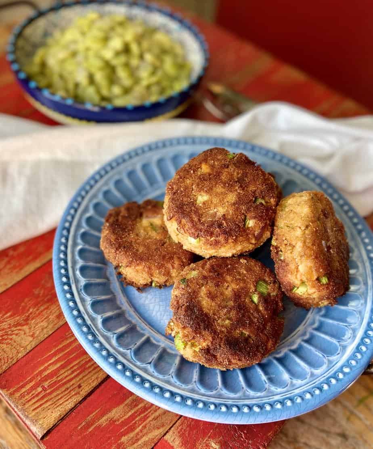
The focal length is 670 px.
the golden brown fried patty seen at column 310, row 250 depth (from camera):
41.4 centimetres.
